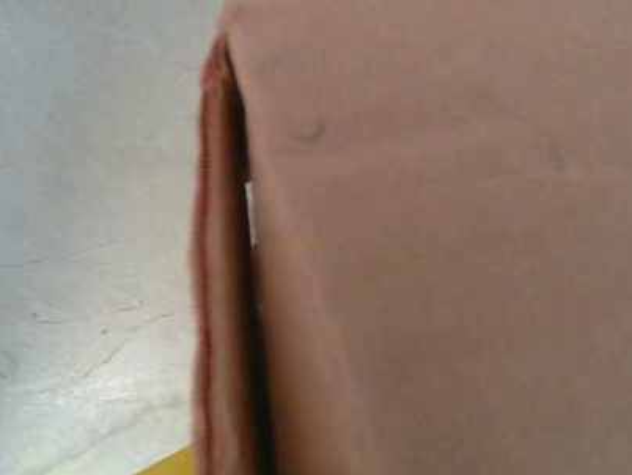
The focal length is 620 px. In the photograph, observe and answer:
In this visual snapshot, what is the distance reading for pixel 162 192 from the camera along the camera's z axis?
217 millimetres

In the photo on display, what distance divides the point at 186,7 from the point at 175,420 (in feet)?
0.51

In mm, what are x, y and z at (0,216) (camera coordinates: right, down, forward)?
(-106, -7, 203)

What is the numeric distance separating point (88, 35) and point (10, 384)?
0.417 ft

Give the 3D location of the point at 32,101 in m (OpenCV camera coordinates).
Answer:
(-0.092, -0.044, 0.196)

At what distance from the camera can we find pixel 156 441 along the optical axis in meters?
0.24

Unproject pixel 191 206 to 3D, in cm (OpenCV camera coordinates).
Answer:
(-4.5, -1.1, 22.1)

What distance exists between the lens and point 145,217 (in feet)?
0.71

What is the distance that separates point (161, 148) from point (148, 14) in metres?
0.04

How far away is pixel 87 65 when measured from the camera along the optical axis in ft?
0.65

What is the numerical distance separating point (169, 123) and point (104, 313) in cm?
7.3

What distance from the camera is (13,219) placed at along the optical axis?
0.20 metres

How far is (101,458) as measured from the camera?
239 millimetres

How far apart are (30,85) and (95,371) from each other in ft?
0.35

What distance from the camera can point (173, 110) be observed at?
8.26 inches

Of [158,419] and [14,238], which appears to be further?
[158,419]

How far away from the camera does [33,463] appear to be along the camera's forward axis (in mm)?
231

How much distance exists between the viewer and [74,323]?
0.724 ft

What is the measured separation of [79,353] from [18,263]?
40 mm
